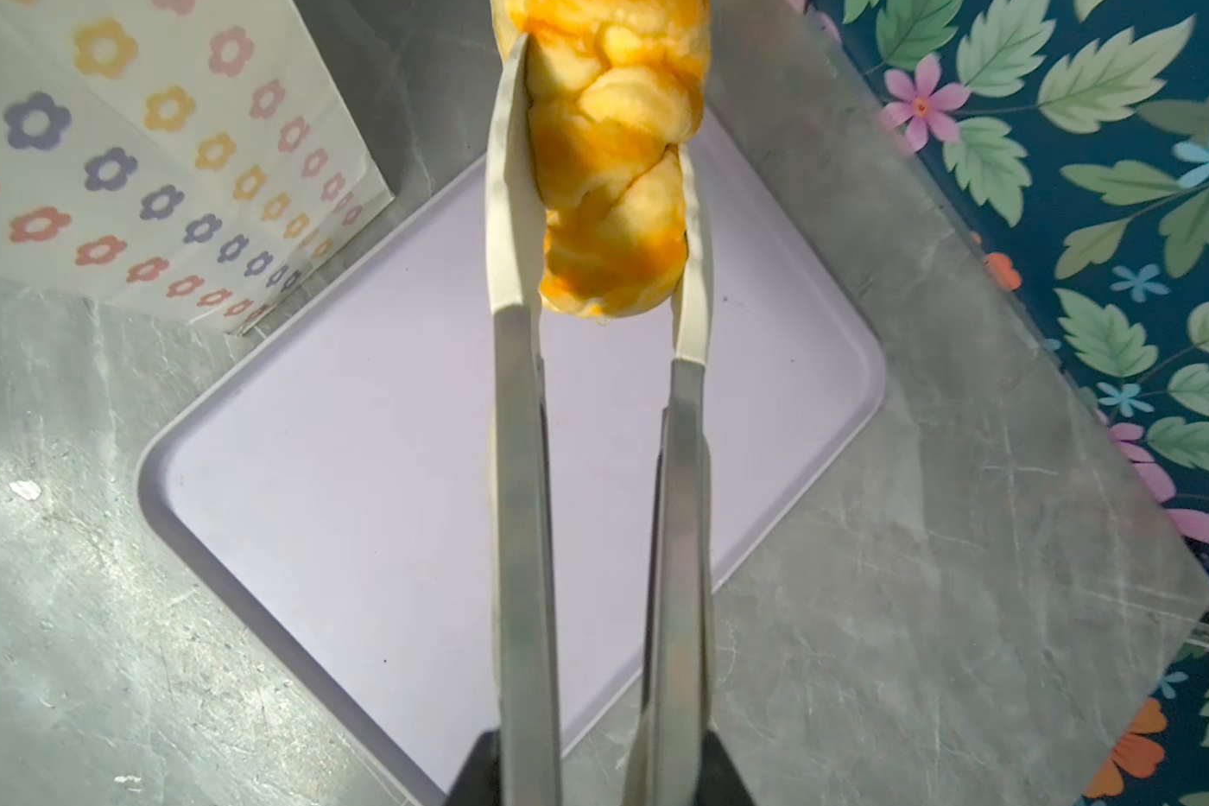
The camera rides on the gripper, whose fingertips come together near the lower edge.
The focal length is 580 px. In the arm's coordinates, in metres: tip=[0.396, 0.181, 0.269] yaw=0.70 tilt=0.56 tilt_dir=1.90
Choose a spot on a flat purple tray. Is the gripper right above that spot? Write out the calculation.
Flat purple tray: at (353, 464)
Where the gripper would land: (491, 541)
Error right in the image ≈ -0.075 m
Error up in the image ≈ 0.043 m
Image right, in the arm's axes = (cos(yaw), sin(yaw)) = (cos(0.70), sin(0.70)) = (0.765, 0.644)
Image up, in the arm's axes = (-sin(yaw), cos(yaw)) = (-0.644, 0.765)
Move = error right * image right + error up * image up = -0.075 * (0.765, 0.644) + 0.043 * (-0.644, 0.765) = (-0.085, -0.015) m
New position = tip + move = (0.396, 0.181) + (-0.085, -0.015) = (0.311, 0.166) m
Length of the move = sqrt((-0.085)^2 + (-0.015)^2) = 0.086 m
Lined up (within 0.02 m)? 0.086 >= 0.02, so no
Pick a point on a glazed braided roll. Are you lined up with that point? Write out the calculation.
Glazed braided roll: at (610, 153)
Where the gripper would land: (491, 541)
Error right in the image ≈ 0.015 m
Error up in the image ≈ 0.114 m
Image right, in the arm's axes = (cos(yaw), sin(yaw)) = (cos(0.70), sin(0.70)) = (0.765, 0.644)
Image up, in the arm's axes = (-sin(yaw), cos(yaw)) = (-0.644, 0.765)
Move = error right * image right + error up * image up = 0.015 * (0.765, 0.644) + 0.114 * (-0.644, 0.765) = (-0.062, 0.097) m
New position = tip + move = (0.396, 0.181) + (-0.062, 0.097) = (0.334, 0.278) m
Length of the move = sqrt((-0.062)^2 + 0.097^2) = 0.115 m
Lined up (within 0.02 m)? 0.115 >= 0.02, so no
